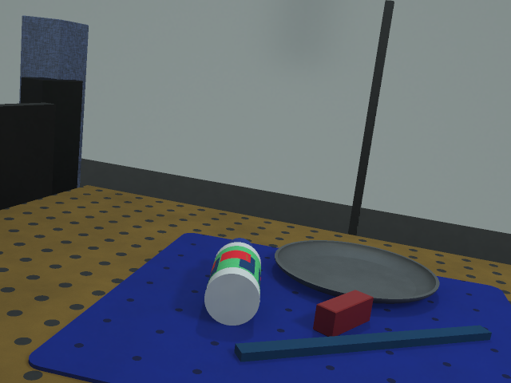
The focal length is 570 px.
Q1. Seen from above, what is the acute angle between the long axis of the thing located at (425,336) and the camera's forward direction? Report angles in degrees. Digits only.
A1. 67

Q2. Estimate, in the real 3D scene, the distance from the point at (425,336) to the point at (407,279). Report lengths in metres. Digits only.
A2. 0.151

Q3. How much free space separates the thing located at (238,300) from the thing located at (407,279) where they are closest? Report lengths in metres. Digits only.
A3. 0.026

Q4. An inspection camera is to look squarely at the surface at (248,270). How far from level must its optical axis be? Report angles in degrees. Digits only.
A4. 61

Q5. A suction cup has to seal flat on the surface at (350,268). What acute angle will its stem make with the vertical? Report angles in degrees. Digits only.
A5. 0

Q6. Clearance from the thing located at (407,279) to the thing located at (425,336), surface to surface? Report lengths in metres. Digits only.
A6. 0.046

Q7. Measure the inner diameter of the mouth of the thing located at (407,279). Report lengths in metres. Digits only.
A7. 0.165

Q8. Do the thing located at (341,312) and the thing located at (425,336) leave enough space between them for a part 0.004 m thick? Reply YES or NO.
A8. YES.

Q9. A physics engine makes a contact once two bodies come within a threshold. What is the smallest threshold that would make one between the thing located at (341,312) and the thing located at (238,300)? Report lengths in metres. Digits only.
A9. 0.047

